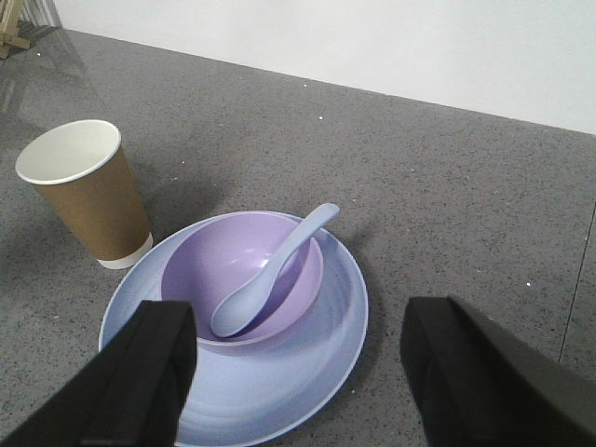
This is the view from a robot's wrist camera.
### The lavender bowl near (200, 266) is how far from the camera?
~42.2 cm

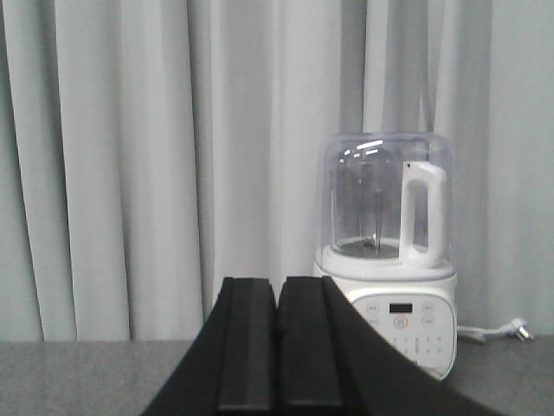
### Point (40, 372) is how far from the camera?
~67.0 cm

